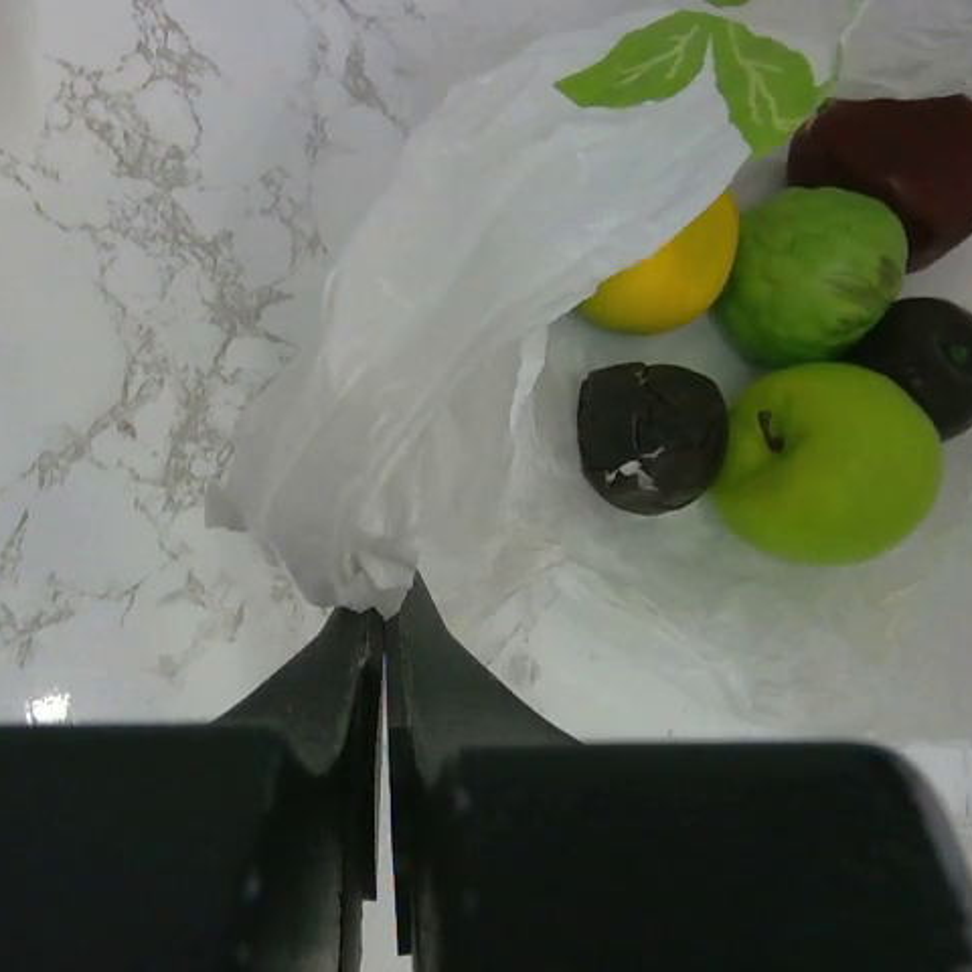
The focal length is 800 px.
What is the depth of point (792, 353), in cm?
33.0
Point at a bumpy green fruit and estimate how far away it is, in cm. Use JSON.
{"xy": [808, 270], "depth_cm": 30.9}
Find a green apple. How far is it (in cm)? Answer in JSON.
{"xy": [829, 460], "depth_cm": 28.7}
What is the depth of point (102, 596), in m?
0.281
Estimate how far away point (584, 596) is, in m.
0.323
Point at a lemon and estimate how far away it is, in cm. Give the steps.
Pixel: (671, 274)
Endpoints: (611, 329), (738, 234)
Size in the image = √((738 − 611)² + (329 − 234)²) = 159 px
True size ≈ 6.3 cm
Depth = focal length × true size ÷ size in the image = 800 × 6.3 ÷ 159 = 31.7 cm
